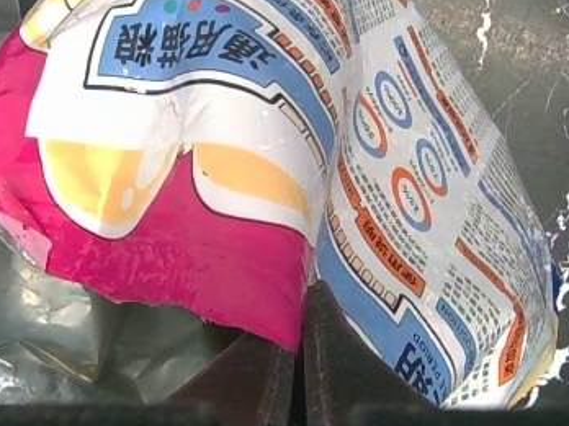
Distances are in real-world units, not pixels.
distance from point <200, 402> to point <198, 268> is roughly 5 cm
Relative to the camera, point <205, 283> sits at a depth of 12 cm.
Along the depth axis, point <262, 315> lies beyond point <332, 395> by 4 cm.
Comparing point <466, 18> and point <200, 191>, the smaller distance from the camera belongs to point <200, 191>.
